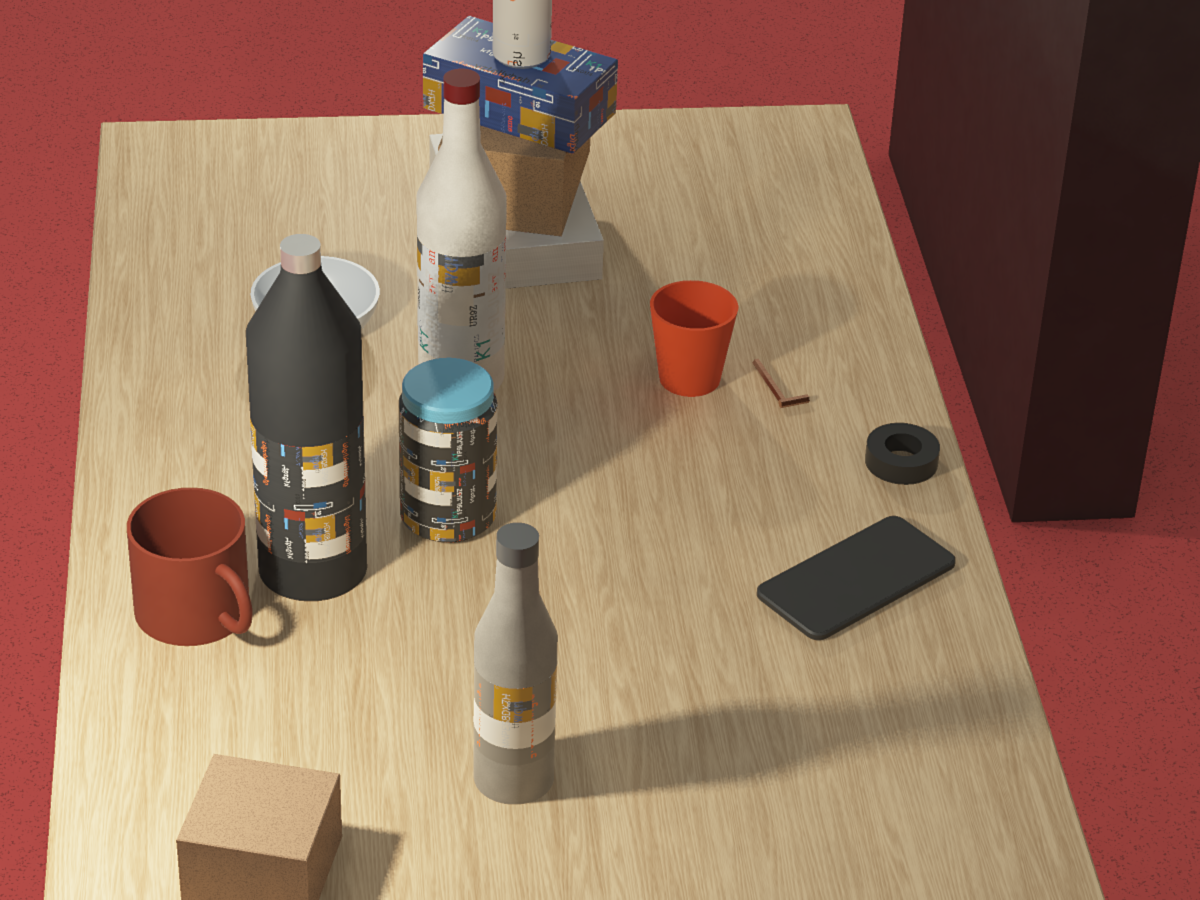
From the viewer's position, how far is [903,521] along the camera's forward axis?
239.7cm

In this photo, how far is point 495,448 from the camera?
234.3 centimetres

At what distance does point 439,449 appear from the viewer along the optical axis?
90.73 inches

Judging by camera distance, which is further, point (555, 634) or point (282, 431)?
point (282, 431)

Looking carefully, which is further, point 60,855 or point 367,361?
point 367,361

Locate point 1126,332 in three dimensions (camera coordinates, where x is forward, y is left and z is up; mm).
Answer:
(3475, -633, 141)

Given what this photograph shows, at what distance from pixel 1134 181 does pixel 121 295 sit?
128.0cm

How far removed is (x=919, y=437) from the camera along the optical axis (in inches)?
97.31

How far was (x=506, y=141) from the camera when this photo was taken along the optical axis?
2.63 metres

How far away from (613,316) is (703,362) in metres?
0.15

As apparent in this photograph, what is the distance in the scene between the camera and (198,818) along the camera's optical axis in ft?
6.62

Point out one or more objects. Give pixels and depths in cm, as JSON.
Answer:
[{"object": "box", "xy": [529, 95], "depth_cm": 260.1}, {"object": "cup", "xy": [692, 335], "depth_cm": 248.7}]

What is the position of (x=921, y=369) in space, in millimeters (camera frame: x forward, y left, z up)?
(2584, -287, 72)

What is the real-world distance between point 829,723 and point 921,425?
39.7 centimetres

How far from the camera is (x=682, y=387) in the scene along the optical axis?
253.3cm

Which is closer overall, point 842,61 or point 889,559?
point 889,559

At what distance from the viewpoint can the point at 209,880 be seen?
2.02 meters

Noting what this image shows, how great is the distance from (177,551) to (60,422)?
58.63 inches
